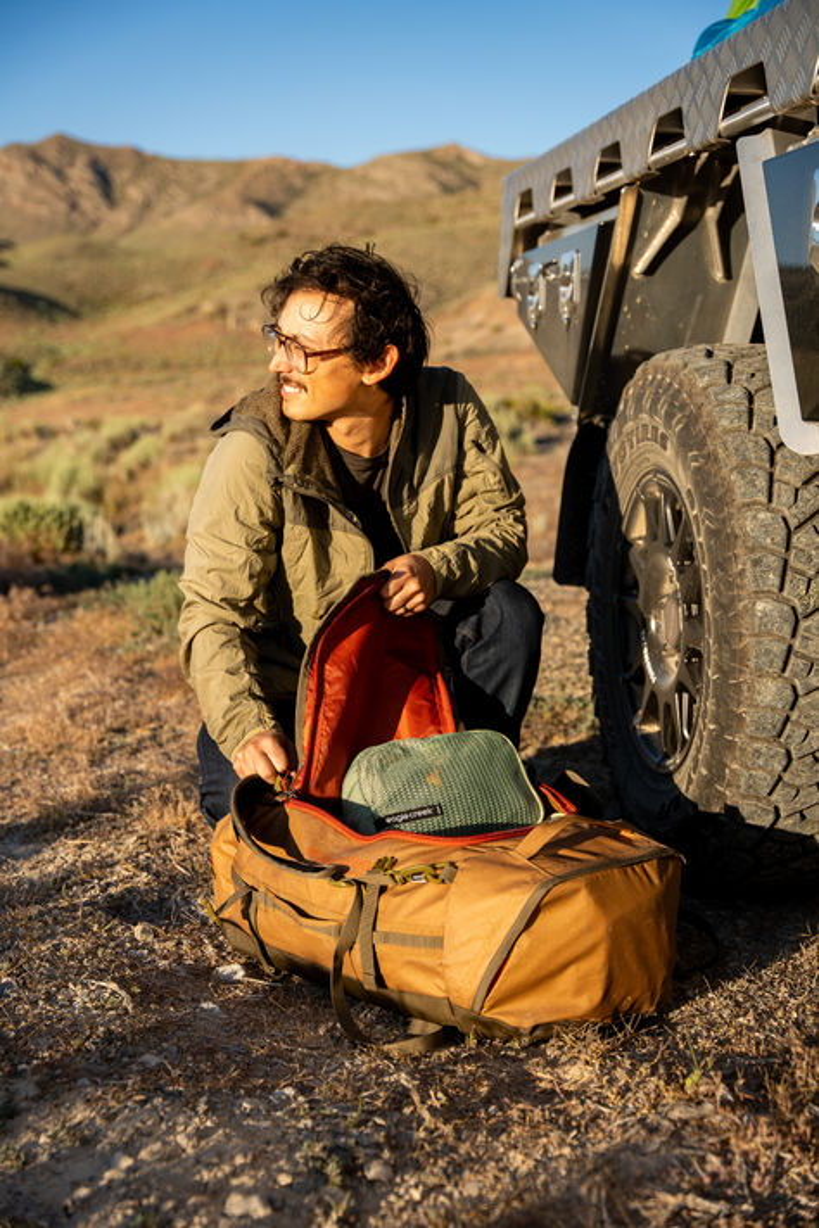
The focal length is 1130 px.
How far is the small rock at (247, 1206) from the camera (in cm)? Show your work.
Endpoints: (223, 1205), (272, 1211)
Actual span ≈ 6.7 cm
Span in pixels = sqrt((272 - 223)^2 + (1211 - 1205)^2) = 49 px
Depth = focal length * actual span / span in pixels = 1130 * 6.7 / 49 = 154.5 cm
